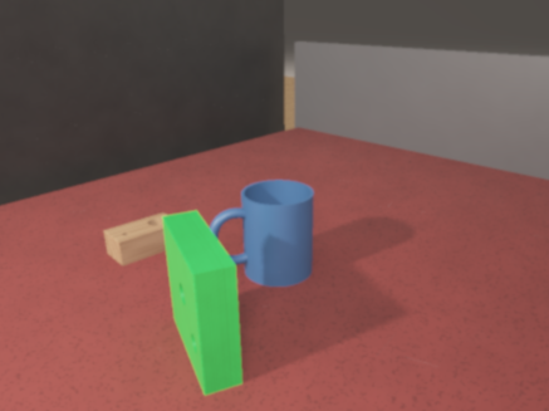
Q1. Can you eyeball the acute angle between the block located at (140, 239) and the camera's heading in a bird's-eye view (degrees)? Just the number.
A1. 49

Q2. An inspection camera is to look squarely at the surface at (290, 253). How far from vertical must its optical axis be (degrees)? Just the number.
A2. 90

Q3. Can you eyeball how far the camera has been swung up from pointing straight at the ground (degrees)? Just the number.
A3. 67

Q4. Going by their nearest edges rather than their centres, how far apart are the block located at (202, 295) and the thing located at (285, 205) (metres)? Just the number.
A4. 0.04

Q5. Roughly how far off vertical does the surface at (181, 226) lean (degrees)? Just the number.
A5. 90

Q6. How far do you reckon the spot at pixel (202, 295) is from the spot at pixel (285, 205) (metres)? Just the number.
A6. 0.15

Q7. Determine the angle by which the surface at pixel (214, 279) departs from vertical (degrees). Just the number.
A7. 0

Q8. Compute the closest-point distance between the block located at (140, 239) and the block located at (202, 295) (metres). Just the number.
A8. 0.12

